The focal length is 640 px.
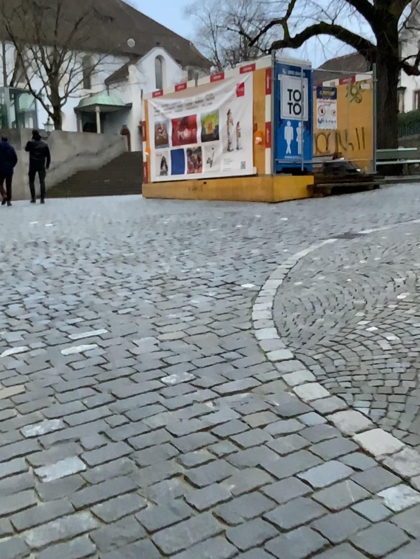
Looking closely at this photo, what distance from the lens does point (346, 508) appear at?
2310mm

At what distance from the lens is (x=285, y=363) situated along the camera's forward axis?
374cm

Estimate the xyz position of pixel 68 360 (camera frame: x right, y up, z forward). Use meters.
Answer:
(-0.84, -0.49, 3.86)

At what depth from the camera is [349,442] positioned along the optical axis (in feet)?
9.13

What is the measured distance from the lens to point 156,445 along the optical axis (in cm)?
280

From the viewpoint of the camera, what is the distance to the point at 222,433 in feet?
9.53

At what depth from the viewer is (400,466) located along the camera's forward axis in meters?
2.56

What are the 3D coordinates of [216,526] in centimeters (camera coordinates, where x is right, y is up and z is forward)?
(2, -84, 220)

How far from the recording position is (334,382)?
11.2ft

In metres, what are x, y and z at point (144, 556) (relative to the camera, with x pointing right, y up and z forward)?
(-0.21, -0.87, 2.05)

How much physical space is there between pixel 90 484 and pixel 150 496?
258 mm

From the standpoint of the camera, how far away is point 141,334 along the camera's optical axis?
172 inches

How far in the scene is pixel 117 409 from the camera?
317 centimetres
